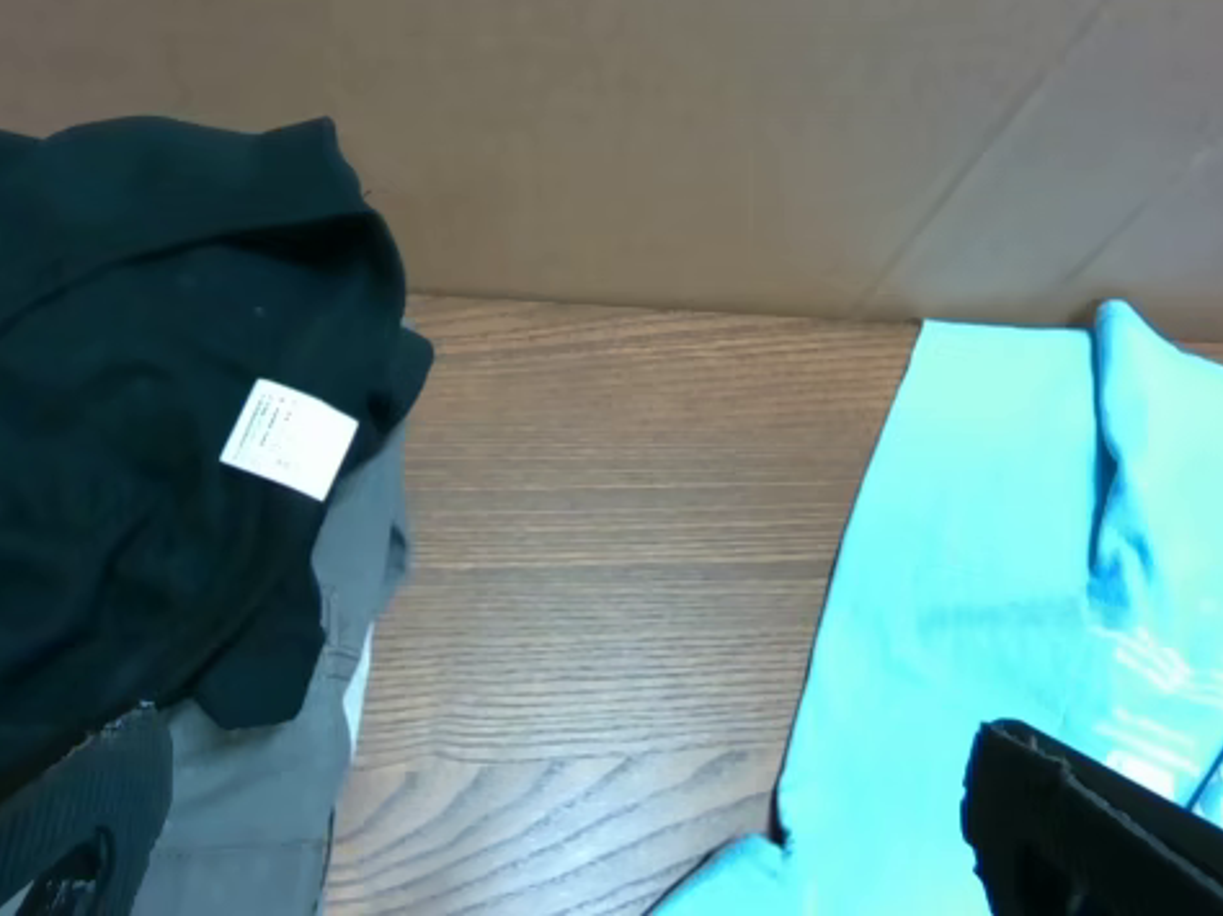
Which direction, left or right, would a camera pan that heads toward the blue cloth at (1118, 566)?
Right
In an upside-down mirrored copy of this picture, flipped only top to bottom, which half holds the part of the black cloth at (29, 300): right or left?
Left
